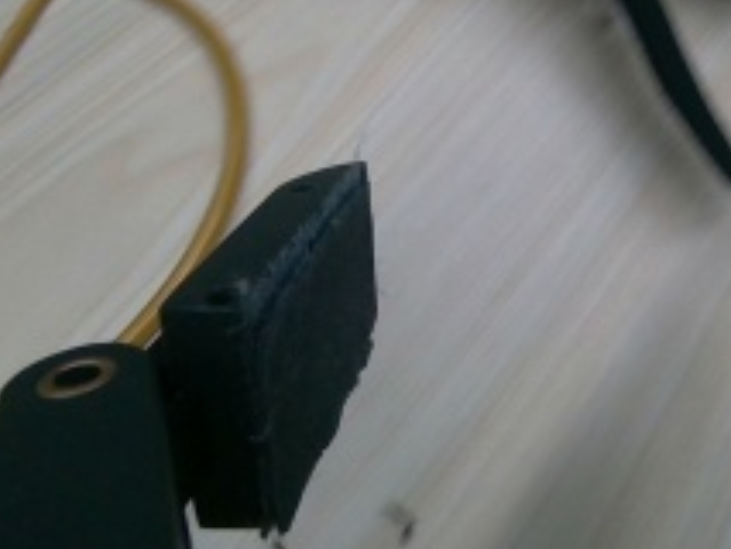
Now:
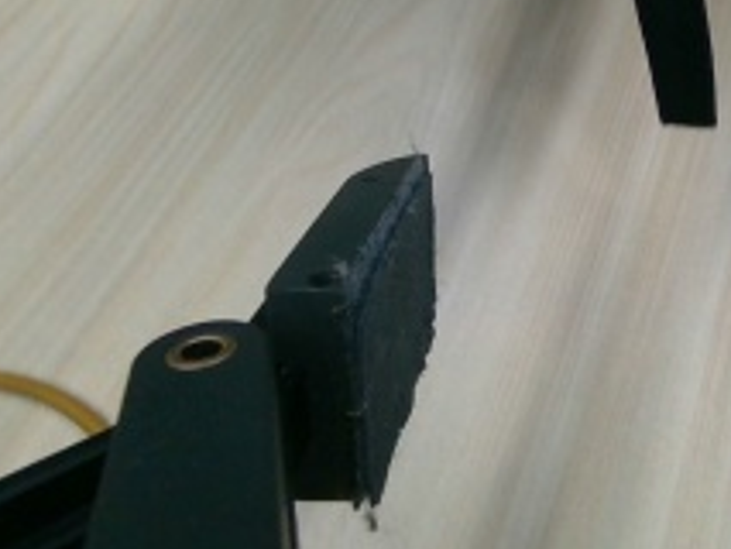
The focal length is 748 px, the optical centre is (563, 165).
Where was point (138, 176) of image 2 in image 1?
out of view
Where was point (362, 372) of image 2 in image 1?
on the gripper
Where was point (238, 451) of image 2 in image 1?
on the gripper
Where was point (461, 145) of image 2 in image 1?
out of view
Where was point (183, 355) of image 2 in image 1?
on the gripper
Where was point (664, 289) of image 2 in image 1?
out of view
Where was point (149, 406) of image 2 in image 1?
on the gripper
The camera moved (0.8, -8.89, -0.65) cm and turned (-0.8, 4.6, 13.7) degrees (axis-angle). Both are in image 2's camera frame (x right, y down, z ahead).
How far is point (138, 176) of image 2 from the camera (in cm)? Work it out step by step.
Match in image 1: out of view, so can't triangulate
Estimated depth: about 25.8 cm
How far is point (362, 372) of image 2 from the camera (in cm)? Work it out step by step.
Match in image 1: it moves with the camera, so can't triangulate
Estimated depth: about 7.2 cm
